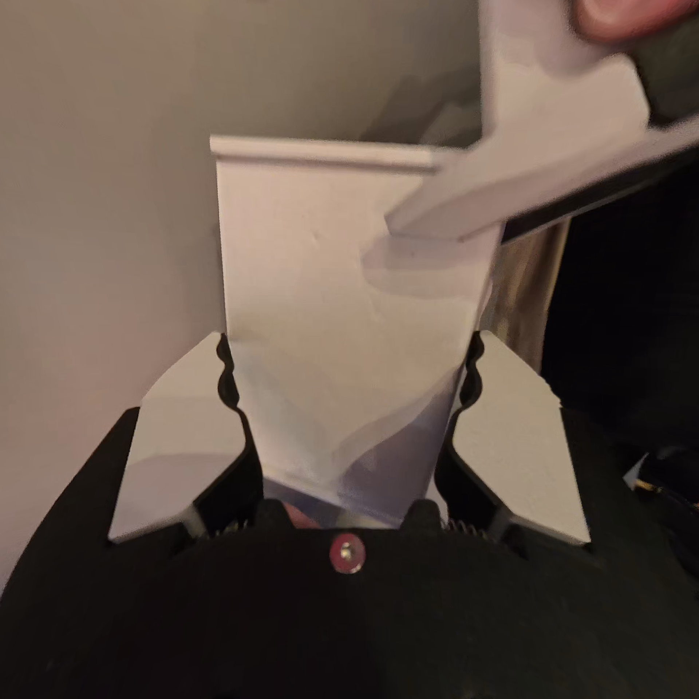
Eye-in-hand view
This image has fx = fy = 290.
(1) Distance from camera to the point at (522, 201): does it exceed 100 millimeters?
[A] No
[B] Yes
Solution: [A]
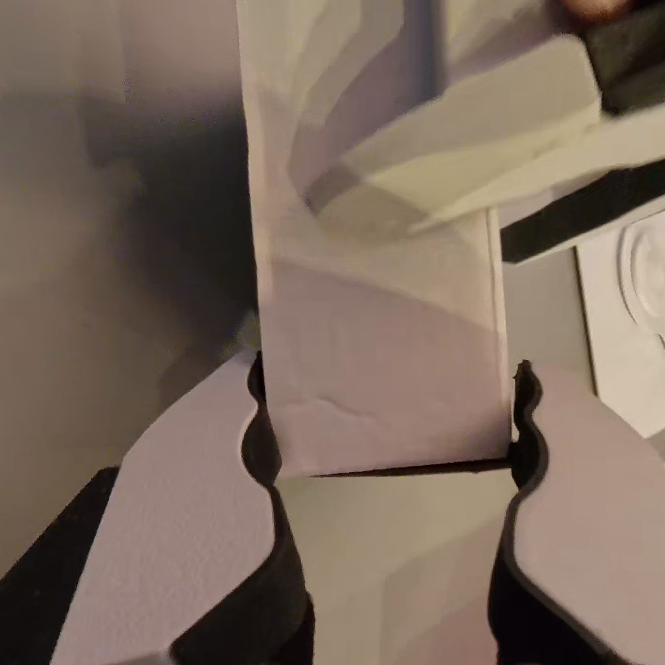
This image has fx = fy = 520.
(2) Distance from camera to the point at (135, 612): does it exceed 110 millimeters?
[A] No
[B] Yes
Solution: [A]
